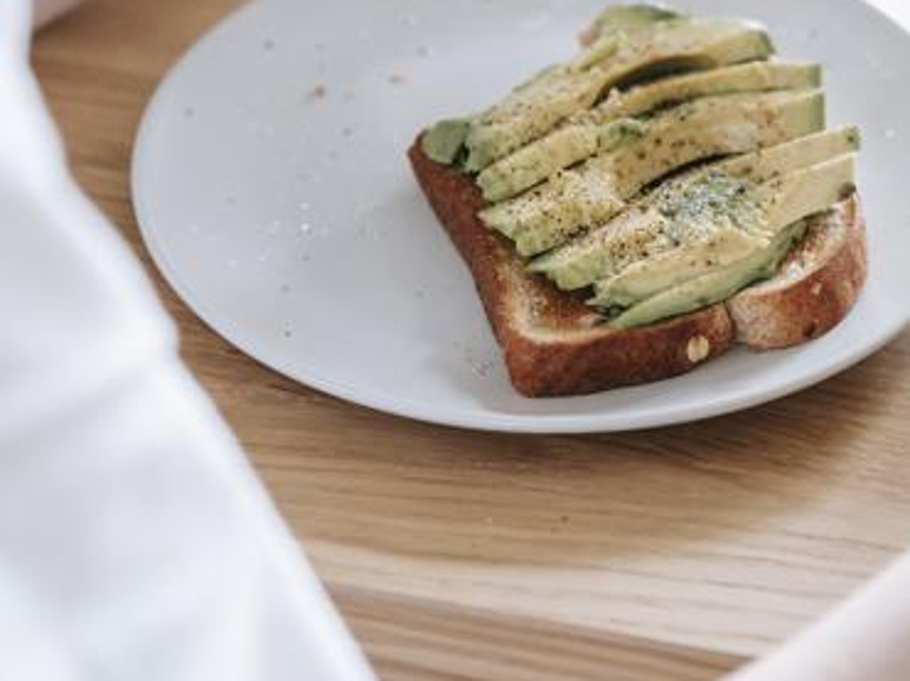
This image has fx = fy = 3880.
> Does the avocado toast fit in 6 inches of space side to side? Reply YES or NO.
YES
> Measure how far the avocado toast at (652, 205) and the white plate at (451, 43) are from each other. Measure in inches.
Estimated: 4.8 inches.
